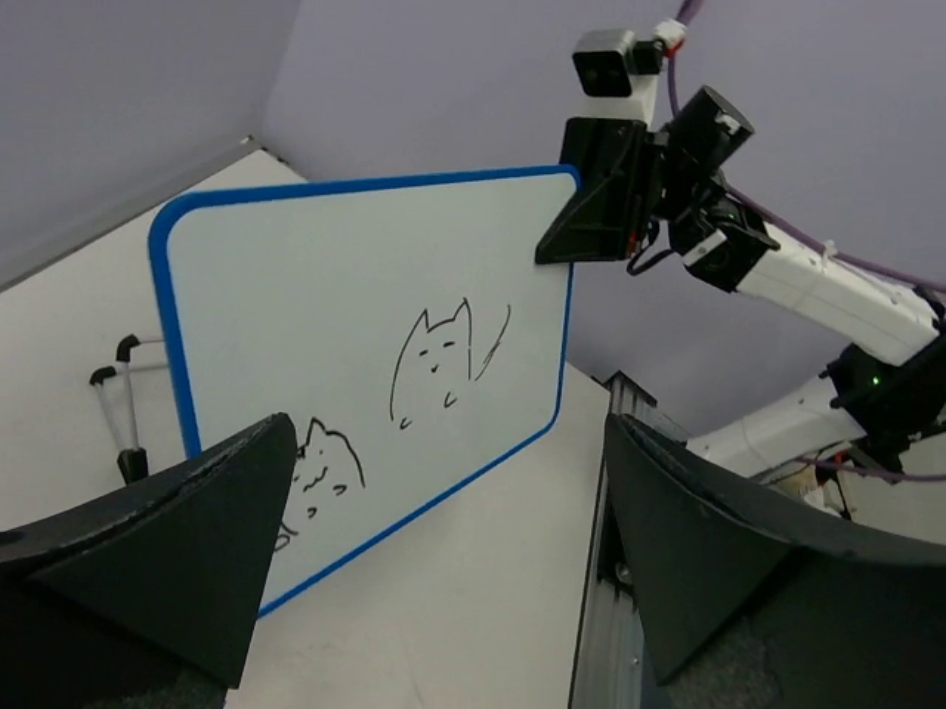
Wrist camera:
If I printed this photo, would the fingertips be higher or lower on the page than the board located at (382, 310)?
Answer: lower
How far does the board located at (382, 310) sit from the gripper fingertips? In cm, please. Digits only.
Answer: 16.5
